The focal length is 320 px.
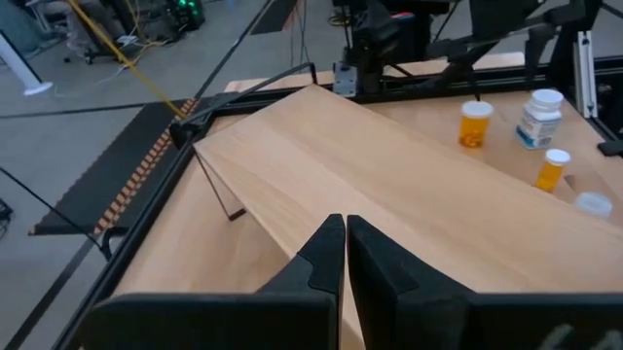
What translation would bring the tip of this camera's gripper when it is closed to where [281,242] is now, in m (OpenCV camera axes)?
(-0.037, 0.036, 0.158)

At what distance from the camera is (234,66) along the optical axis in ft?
10.184

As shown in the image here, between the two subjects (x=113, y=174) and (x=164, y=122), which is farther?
(x=164, y=122)

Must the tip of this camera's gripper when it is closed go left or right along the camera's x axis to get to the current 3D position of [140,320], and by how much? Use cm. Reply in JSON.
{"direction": "left", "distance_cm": 2.9}

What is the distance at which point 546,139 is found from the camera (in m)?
0.487

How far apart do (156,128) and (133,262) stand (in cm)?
227.8

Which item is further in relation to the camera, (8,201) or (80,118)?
(80,118)

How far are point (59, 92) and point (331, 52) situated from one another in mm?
2977

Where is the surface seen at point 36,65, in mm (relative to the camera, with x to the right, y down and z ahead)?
(-3727, -1510, 4187)

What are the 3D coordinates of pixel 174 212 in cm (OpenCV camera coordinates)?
(-23.3, 5.8, 52.6)

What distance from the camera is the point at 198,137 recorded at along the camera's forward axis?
2.160 feet

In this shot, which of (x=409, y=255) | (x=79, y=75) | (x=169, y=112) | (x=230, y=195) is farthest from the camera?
(x=79, y=75)

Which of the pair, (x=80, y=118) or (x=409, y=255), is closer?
(x=409, y=255)

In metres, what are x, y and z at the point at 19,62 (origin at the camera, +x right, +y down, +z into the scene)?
(-3.167, -1.242, 3.362)

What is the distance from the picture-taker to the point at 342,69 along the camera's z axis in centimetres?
75.1

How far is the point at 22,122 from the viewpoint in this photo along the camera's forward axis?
2.968 m

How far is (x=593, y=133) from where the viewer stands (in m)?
0.507

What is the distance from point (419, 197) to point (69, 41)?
5.195 metres

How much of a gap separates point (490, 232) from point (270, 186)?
0.201m

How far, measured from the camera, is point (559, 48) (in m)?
0.578

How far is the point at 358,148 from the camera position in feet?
1.133

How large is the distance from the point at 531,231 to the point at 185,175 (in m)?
0.546

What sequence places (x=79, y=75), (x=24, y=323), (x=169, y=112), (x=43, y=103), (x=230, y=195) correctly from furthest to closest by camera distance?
1. (x=79, y=75)
2. (x=43, y=103)
3. (x=169, y=112)
4. (x=24, y=323)
5. (x=230, y=195)

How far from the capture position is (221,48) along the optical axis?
361.0 centimetres

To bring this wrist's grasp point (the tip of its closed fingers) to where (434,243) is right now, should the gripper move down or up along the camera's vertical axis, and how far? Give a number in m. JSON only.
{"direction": "down", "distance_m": 0.032}

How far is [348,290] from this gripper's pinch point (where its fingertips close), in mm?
134

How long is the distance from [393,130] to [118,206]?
194.8 centimetres
